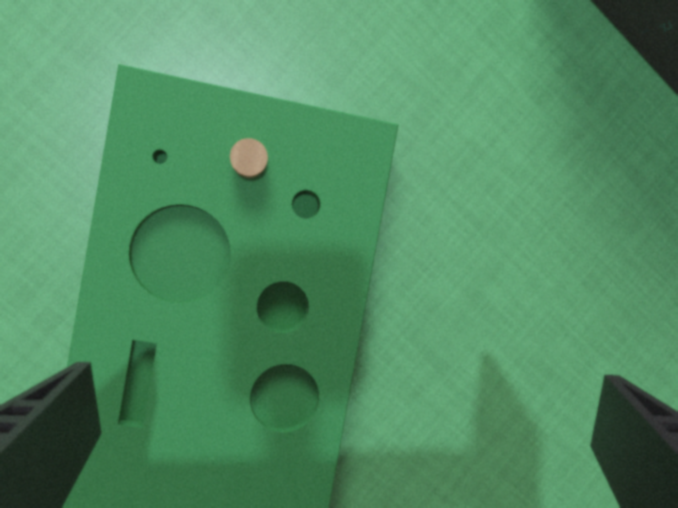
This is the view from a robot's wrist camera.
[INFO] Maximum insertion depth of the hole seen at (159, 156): 0.6 centimetres
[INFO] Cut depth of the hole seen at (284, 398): 0.4 centimetres
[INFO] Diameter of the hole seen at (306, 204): 0.9 centimetres
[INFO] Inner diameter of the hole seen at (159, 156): 0.4 centimetres
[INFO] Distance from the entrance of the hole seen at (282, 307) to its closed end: 0.6 centimetres
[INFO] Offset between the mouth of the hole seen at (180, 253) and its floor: 0.4 centimetres
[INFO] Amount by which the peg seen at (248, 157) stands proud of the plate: 0.8 centimetres
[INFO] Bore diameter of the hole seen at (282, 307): 1.6 centimetres
